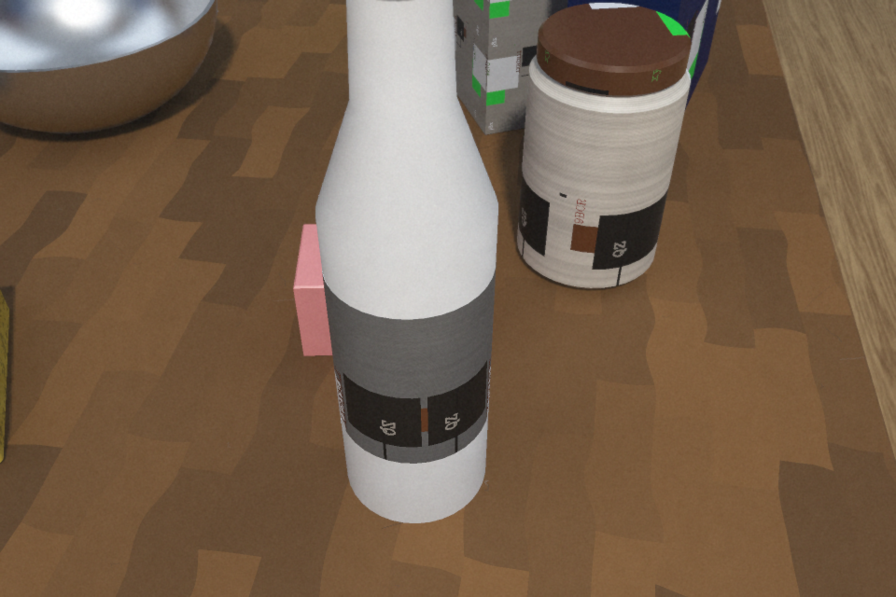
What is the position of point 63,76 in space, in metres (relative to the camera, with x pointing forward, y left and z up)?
(0.499, 0.221, 0.127)

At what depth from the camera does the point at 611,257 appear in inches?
17.38

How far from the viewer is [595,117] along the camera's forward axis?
388 millimetres

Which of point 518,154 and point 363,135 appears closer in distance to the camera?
point 363,135

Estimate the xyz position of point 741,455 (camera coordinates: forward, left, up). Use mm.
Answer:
(381, -129, -69)

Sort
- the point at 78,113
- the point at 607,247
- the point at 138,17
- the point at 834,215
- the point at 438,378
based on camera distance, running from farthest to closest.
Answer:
the point at 834,215 > the point at 138,17 > the point at 78,113 > the point at 607,247 > the point at 438,378

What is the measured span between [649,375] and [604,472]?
6.4 cm

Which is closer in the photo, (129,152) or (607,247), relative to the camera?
(607,247)

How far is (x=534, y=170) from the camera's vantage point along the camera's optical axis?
0.43 meters

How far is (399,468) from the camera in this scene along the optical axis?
0.33m

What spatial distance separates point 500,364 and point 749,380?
119mm

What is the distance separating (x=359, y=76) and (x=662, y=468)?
8.80 inches

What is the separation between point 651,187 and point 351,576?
227 mm

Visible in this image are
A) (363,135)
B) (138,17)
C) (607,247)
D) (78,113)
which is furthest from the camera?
(138,17)

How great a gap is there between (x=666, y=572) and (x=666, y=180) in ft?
0.62

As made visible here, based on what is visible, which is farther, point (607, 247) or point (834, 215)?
point (834, 215)

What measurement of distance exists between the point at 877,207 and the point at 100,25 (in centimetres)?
176.2

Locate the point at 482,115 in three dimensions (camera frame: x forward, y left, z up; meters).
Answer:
(0.573, -0.022, 0.121)

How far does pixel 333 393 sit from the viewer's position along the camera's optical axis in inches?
16.05

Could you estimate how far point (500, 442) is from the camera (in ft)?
1.27

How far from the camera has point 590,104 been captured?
0.39 m

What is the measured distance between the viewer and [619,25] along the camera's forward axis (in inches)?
15.95

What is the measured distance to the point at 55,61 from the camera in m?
0.63
